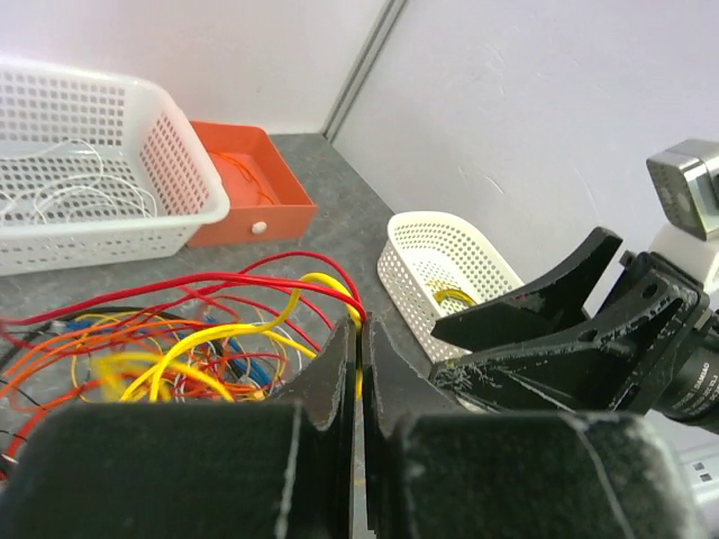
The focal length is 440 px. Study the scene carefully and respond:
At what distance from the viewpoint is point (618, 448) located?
31mm

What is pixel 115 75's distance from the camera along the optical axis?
1.812 ft

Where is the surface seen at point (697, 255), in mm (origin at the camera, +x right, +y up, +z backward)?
(159, 7, -208)

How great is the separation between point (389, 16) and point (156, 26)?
1.397 feet

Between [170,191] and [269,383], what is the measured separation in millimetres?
280

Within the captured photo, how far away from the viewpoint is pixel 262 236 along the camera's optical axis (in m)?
0.631

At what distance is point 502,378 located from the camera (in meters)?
0.225

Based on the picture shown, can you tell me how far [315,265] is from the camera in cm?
66.3

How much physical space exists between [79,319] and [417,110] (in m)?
0.666

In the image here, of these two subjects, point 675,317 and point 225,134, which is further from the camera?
point 225,134

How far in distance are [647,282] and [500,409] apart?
9.4 centimetres

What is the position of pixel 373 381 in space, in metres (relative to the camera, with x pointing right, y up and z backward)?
(0.002, -0.023, -0.090)

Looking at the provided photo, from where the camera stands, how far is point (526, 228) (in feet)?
2.517

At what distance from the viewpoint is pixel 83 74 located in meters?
0.528

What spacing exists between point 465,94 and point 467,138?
7.5 centimetres

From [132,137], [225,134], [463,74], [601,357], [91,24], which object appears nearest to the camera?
[601,357]

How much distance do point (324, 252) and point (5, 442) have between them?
1.459 feet

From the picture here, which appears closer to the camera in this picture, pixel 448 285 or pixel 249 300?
pixel 249 300

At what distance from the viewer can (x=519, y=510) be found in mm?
29

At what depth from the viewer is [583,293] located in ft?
0.865

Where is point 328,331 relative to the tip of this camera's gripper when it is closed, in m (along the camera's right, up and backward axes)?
(-0.048, -0.063, -0.441)

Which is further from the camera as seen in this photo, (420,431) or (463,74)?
(463,74)

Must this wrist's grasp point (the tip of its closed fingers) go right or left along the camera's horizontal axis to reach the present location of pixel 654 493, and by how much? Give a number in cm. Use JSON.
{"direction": "right", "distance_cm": 2.1}

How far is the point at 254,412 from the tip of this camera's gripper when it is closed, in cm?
11.6

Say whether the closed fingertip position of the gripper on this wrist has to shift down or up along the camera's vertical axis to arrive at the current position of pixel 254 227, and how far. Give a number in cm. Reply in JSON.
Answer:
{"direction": "up", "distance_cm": 7.8}

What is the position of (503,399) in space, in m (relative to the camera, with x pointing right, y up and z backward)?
(0.072, -0.067, -0.229)

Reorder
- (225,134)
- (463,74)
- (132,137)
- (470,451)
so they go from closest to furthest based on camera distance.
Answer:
1. (470,451)
2. (132,137)
3. (225,134)
4. (463,74)
